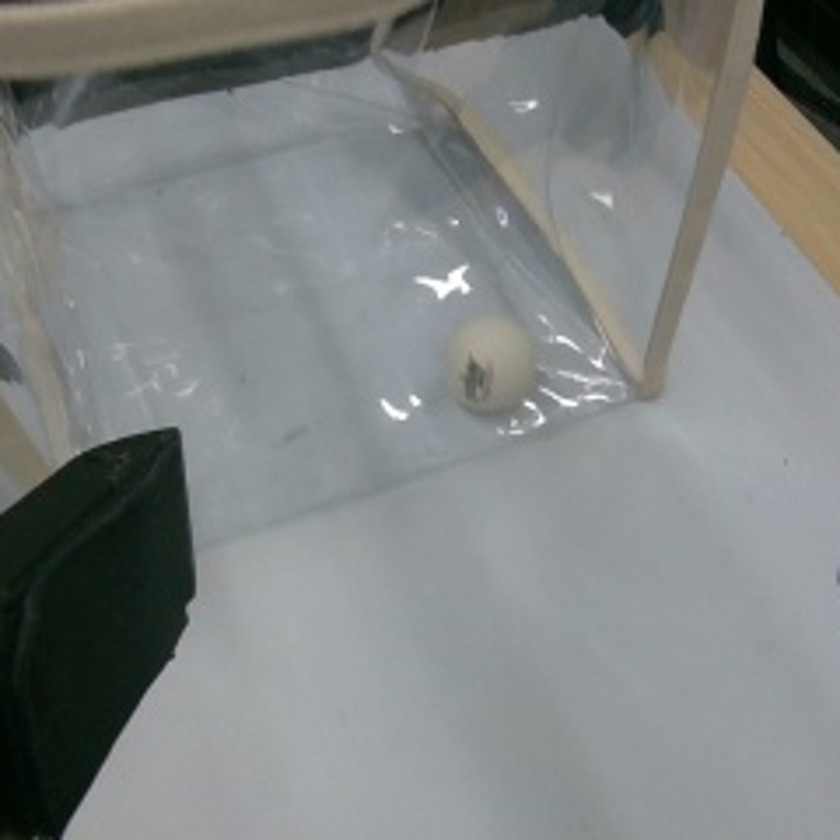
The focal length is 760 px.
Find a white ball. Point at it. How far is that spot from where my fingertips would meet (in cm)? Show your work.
Where the fingertips would meet: at (513, 477), depth ~ 11.2 cm
White ball: at (495, 355), depth ~ 33.2 cm
Forward = object depth - fingertip depth = 33.2 - 11.2 = 22.0 cm
Right of the fingertips ~ 1.0 cm
Down from the fingertips ~ -3.7 cm
Straight-line distance = sqrt(forward**2 + right**2 + down**2) = sqrt(22.0**2 + 1.0**2 + (-3.7)**2) = 22.3 cm
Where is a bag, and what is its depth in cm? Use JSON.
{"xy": [302, 229], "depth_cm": 38.3}
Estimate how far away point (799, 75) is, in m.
1.50
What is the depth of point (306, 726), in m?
0.27
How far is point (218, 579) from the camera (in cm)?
28.9
